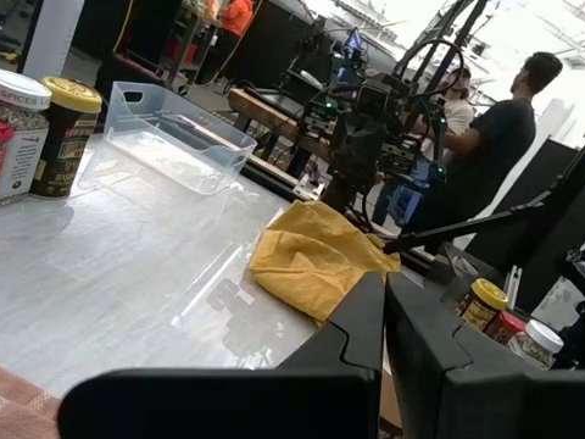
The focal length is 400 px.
(1) In a left-right mirrored copy of the photo, which side of the spice jar at (x=12, y=98) is the white lid at (x=538, y=331) on, right or left?
Solution: left
(2) Does the right half of the photo contain less or more of the white lid at (x=538, y=331) than the left half?
Solution: more
(3) If a depth map placed the spice jar at (x=12, y=98) at the distance where the white lid at (x=538, y=331) really is, would the mapped distance for the spice jar at (x=12, y=98) be too low or too high?
Solution: too high
(4) Is the gripper's horizontal pixel coordinate smaller or larger than the spice jar at (x=12, y=98)'s, when x is measured from the left edge of the camera image?
Solution: larger
